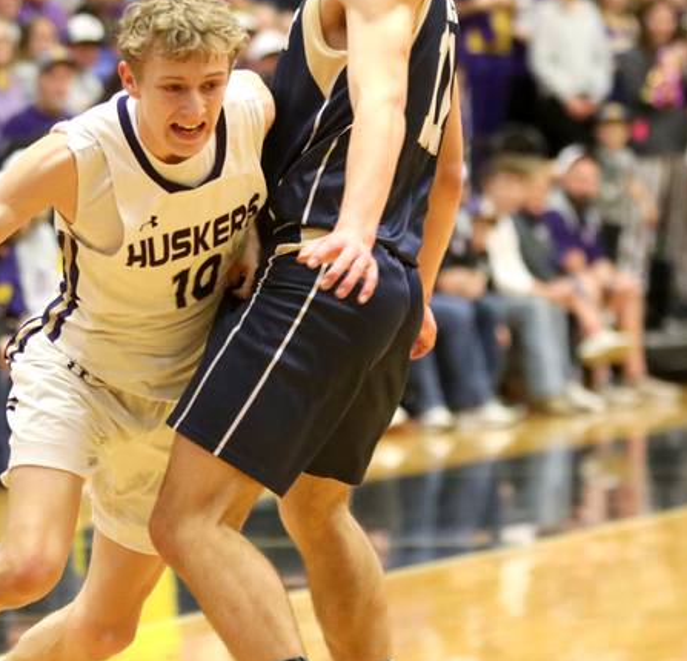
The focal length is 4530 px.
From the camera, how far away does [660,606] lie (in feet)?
43.5

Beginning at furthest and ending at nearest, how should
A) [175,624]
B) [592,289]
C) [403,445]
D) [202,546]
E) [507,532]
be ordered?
[592,289] > [403,445] > [507,532] > [175,624] > [202,546]

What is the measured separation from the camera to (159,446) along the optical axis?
8.80 meters

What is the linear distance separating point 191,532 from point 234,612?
0.54 feet

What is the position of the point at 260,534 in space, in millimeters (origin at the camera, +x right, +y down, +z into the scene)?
(-300, 737, 16375)

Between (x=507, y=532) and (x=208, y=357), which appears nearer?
(x=208, y=357)

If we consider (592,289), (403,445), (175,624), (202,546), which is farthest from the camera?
(592,289)

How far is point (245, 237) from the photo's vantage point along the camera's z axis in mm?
8733

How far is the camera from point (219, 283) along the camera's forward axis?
8.75 meters

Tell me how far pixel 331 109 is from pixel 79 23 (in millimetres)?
15080

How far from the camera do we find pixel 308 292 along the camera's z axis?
26.7ft

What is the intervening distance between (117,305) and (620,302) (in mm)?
18977

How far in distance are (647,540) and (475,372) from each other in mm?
8714

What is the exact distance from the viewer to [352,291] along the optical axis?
813 cm

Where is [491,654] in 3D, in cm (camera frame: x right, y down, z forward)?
(39, 85, 1188)

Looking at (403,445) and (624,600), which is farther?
(403,445)

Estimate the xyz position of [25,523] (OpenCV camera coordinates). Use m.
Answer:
(-0.60, 0.36, 8.54)

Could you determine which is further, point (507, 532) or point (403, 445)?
point (403, 445)

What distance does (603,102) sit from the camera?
97.7ft

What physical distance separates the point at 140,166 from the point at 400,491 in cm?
1045

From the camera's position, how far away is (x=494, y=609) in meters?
13.3

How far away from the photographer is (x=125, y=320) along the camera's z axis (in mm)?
8724

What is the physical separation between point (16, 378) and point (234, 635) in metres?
1.01
